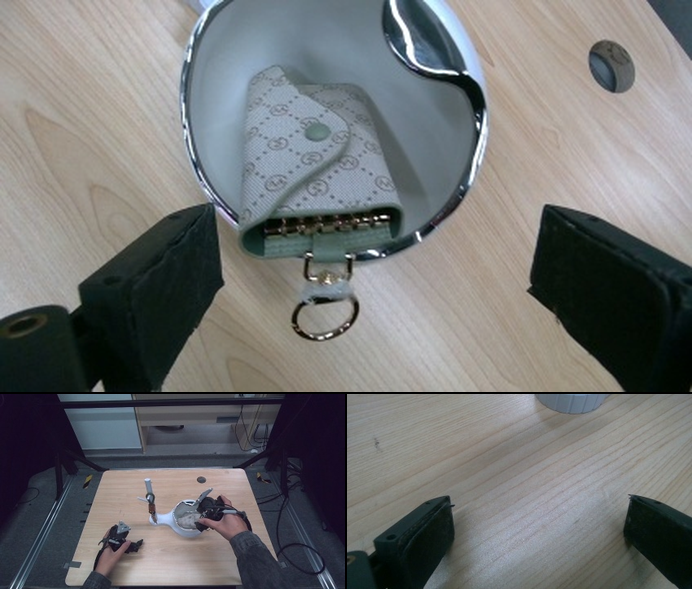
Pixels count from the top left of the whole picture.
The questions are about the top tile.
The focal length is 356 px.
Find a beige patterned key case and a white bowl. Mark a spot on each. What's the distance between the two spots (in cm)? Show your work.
Beige patterned key case: pixel (319, 175), depth ≈ 14.1 cm
White bowl: pixel (221, 56), depth ≈ 16.9 cm
Gap across the image ≈ 7.6 cm
Depth gap = 16.9 - 14.1 = 2.8 cm
Distance = sqrt(gap across the image^2 + depth gap^2) = sqrt(7.6^2 + 2.8^2) = 8.1 cm
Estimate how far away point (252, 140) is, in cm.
15.4
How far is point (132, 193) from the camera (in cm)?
20.6
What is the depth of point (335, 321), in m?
0.220
